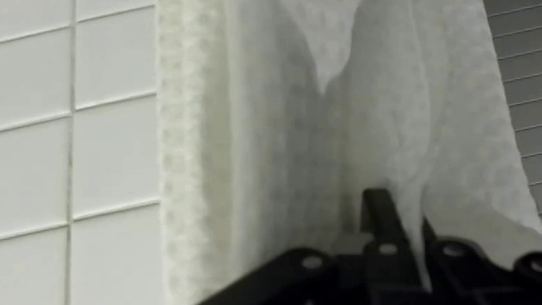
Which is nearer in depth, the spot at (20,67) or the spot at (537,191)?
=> The spot at (20,67)
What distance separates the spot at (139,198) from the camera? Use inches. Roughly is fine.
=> Approx. 12 in
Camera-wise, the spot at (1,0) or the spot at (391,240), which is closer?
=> The spot at (391,240)
